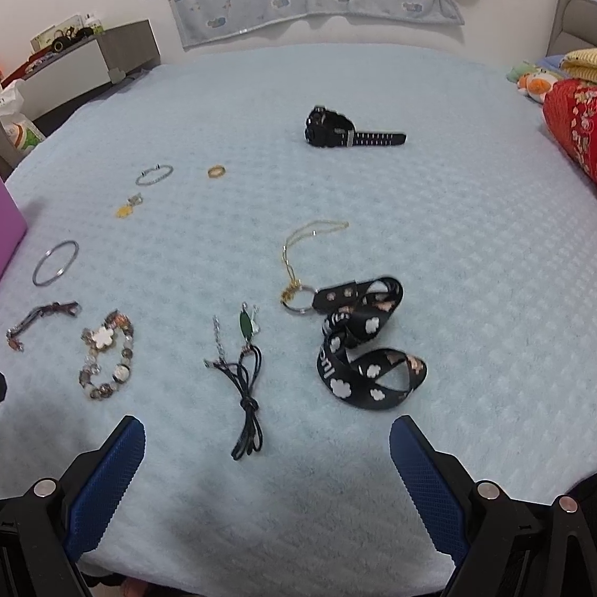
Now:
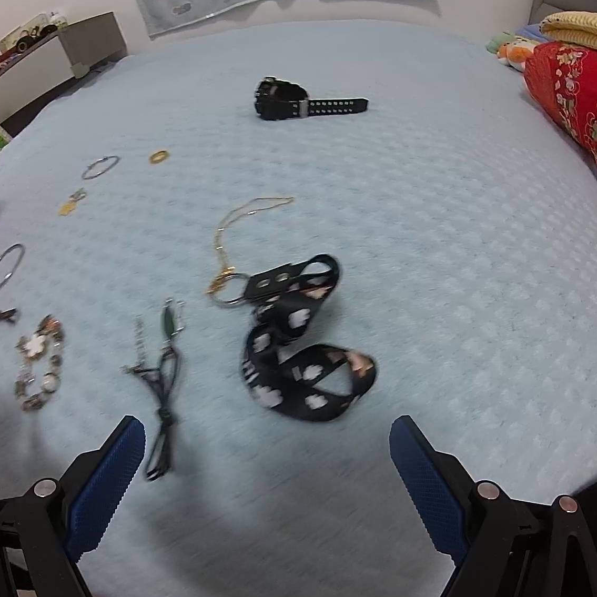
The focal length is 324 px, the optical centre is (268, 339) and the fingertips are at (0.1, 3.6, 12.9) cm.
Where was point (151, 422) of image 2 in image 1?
[235, 409]
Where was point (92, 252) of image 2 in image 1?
[158, 256]
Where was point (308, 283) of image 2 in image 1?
[374, 298]
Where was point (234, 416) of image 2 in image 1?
[310, 405]
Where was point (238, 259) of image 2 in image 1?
[304, 274]
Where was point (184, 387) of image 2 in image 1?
[262, 381]
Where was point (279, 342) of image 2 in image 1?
[348, 345]
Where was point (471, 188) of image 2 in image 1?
[495, 222]
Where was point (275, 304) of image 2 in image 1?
[350, 314]
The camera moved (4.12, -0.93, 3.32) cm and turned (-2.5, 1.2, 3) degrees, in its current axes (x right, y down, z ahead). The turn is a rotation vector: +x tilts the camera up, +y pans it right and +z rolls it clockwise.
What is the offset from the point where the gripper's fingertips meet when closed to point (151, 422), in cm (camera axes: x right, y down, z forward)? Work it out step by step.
Same point in image 1: (235, 409)
Lens distortion: too large to triangulate
Depth by eye ≈ 17.1 cm
Right of the camera ≈ -6.6 cm
Down from the camera ≈ 4.7 cm
Offset = (right, down, depth) − fingertips = (-6.6, 4.7, 17.1) − (0.1, 3.6, 12.9) = (-6.7, 1.1, 4.2) cm
Would the fingertips close on that exact spot? no
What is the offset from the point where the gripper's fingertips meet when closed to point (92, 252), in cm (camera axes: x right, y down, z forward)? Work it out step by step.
Same point in image 1: (158, 256)
Lens distortion: too large to triangulate
Depth by eye ≈ 24.7 cm
Right of the camera ≈ -15.4 cm
Down from the camera ≈ -7.6 cm
Offset = (right, down, depth) − fingertips = (-15.4, -7.6, 24.7) − (0.1, 3.6, 12.9) = (-15.5, -11.2, 11.8) cm
Would the fingertips close on that exact spot? no
